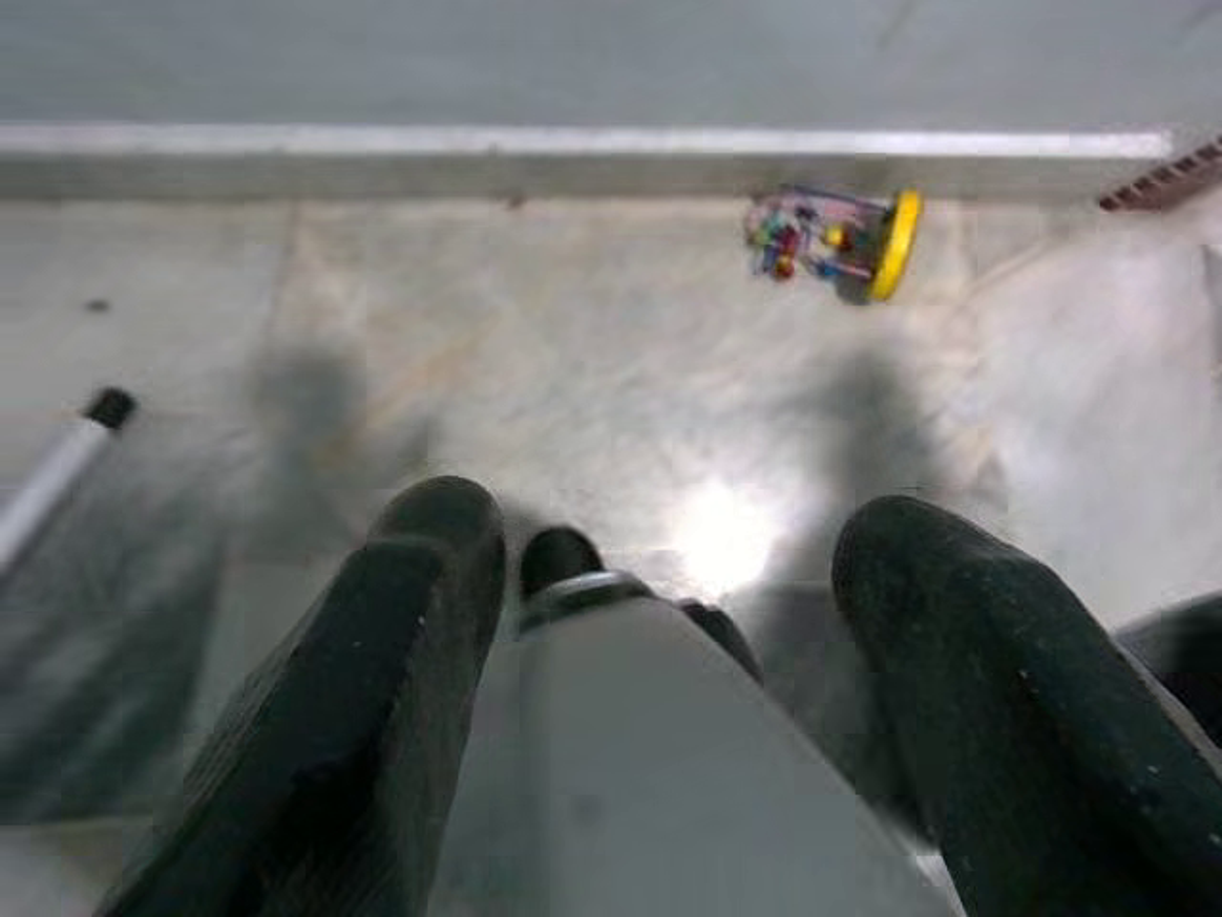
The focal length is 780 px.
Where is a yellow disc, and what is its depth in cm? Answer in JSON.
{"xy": [898, 247], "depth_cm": 59.1}
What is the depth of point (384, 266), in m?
0.66
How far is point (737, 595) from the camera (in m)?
0.66
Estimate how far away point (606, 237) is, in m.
0.67
